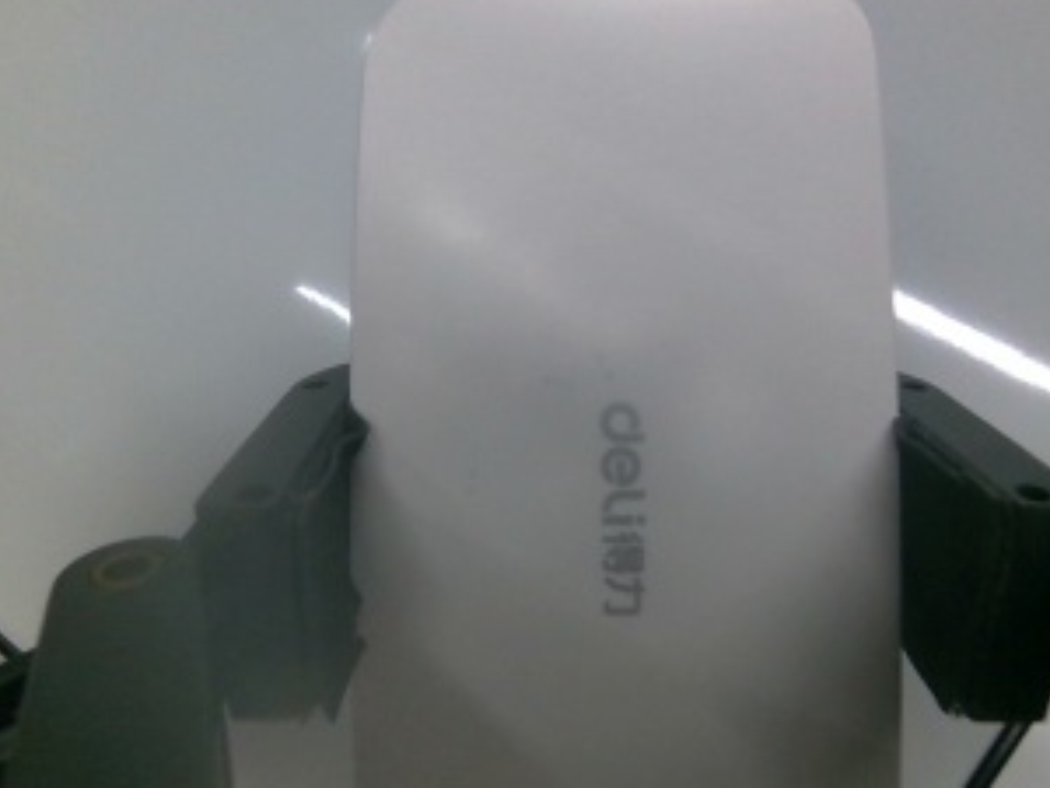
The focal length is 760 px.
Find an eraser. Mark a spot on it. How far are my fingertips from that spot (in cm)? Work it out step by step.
Where the fingertips would meet: pixel (598, 411), depth: about 11.2 cm
Eraser: pixel (621, 383), depth: about 8.2 cm
Ahead = object depth - fingertip depth = 8.2 - 11.2 = -3.0 cm
Right of the fingertips: about 0.0 cm
Down from the fingertips: about -0.5 cm
Total distance = sqrt(ahead^2 + right^2 + down^2) = sqrt((-3.0)^2 + 0.0^2 + (-0.5)^2) = 3.0 cm
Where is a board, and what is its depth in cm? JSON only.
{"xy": [61, 173], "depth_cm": 16.6}
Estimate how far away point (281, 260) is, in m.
0.15
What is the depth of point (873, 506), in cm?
8.1
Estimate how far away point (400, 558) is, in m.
0.08
